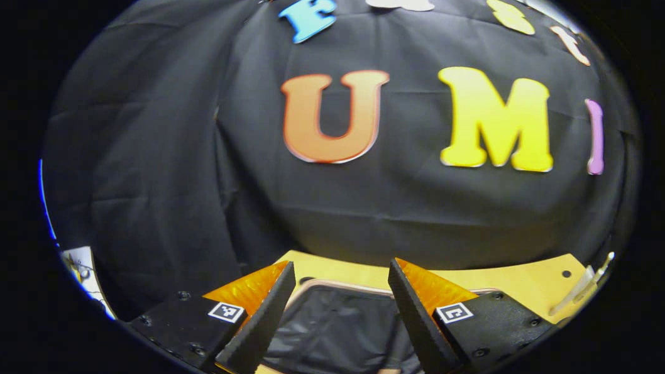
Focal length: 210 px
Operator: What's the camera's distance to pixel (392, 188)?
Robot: Around 46.8 cm
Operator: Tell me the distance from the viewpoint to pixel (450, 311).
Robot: Around 6.1 cm
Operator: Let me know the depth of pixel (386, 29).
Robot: Around 39.5 cm
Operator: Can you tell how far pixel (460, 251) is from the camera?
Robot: Around 42.4 cm
